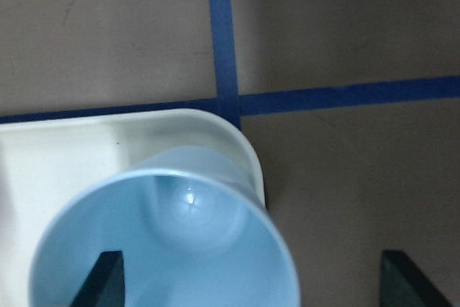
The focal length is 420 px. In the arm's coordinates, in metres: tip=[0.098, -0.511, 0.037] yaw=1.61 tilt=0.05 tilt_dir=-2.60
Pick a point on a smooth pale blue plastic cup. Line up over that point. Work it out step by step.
Smooth pale blue plastic cup: at (167, 252)
Where the gripper would land: (253, 234)
Gap right in the image: about -0.039 m
Gap up in the image: about -0.009 m
Image right, in the arm's axes = (cos(yaw), sin(yaw)) = (cos(1.61), sin(1.61)) = (-0.039, 0.999)
Image up, in the arm's axes = (-sin(yaw), cos(yaw)) = (-0.999, -0.039)
Move = gap right * image right + gap up * image up = -0.039 * (-0.039, 0.999) + (-0.009) * (-0.999, -0.039) = (0.011, -0.039) m
Goal = tip + move = (0.098, -0.511) + (0.011, -0.039) = (0.109, -0.550) m
Distance to move = sqrt(0.011^2 + (-0.039)^2) = 0.041 m
Lined up before the move (within 0.02 m)? 0.041 >= 0.02, so no
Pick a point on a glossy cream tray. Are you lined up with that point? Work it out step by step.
Glossy cream tray: at (23, 160)
Where the gripper would land: (253, 234)
Gap right in the image: about -0.107 m
Gap up in the image: about 0.032 m
Image right, in the arm's axes = (cos(yaw), sin(yaw)) = (cos(1.61), sin(1.61)) = (-0.039, 0.999)
Image up, in the arm's axes = (-sin(yaw), cos(yaw)) = (-0.999, -0.039)
Move = gap right * image right + gap up * image up = -0.107 * (-0.039, 0.999) + 0.032 * (-0.999, -0.039) = (-0.028, -0.108) m
Goal = tip + move = (0.098, -0.511) + (-0.028, -0.108) = (0.070, -0.619) m
Distance to move = sqrt((-0.028)^2 + (-0.108)^2) = 0.112 m
Lined up (within 0.02 m)? 0.112 >= 0.02, so no
